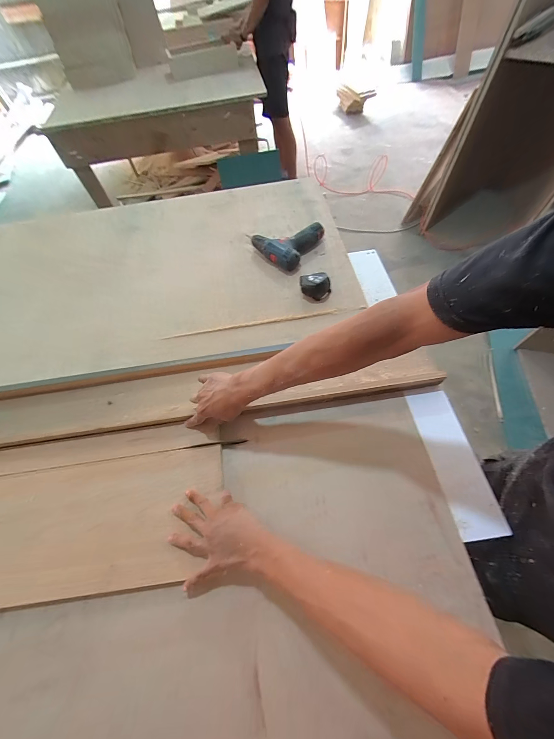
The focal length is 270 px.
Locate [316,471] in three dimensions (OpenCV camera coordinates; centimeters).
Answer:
(7.5, 19.6, 52.6)

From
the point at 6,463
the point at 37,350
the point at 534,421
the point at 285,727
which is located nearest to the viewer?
the point at 285,727

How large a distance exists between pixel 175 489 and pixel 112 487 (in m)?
0.12

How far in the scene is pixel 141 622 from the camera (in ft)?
1.39

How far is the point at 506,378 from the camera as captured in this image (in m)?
1.38

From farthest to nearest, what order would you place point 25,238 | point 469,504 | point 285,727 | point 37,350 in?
point 25,238
point 37,350
point 469,504
point 285,727

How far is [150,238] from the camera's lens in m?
0.86

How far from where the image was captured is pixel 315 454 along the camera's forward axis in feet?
1.77

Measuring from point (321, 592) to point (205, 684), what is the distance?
0.26 m

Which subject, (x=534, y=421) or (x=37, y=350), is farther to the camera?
(x=534, y=421)

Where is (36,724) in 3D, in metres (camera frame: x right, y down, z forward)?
(-0.338, 0.497, 0.382)

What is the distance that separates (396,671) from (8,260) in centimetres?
132.1

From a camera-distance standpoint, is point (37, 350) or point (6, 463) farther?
point (37, 350)

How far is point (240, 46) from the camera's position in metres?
1.77

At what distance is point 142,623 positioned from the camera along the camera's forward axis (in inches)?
16.62

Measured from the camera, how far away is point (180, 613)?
0.42 m

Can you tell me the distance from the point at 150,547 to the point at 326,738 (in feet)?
1.16

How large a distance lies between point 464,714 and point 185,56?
8.859 ft

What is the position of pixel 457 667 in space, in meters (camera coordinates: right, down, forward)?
(0.146, 0.241, 0.220)

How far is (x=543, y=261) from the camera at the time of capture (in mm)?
224

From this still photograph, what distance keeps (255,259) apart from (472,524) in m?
0.80

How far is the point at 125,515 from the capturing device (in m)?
0.49

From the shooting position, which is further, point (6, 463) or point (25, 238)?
point (25, 238)
